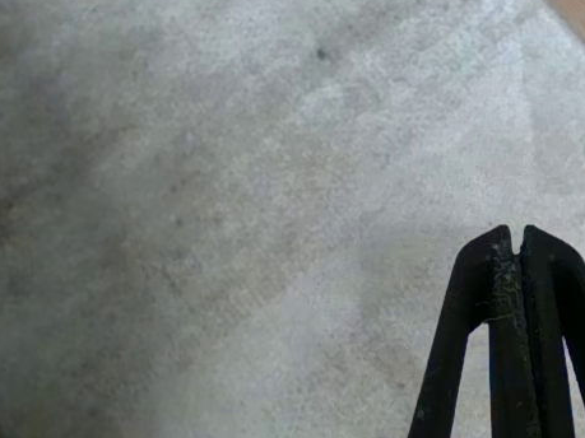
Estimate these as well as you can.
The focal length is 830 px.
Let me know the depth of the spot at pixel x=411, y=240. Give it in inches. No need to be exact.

28 inches

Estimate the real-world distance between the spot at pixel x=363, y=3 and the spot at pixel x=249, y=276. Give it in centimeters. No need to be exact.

28 centimeters

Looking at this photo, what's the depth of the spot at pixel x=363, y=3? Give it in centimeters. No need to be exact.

79 centimeters

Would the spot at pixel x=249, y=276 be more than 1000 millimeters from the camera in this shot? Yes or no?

no

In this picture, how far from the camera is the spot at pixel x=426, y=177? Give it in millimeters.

733 millimeters

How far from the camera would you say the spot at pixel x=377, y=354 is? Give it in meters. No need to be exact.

0.69 meters

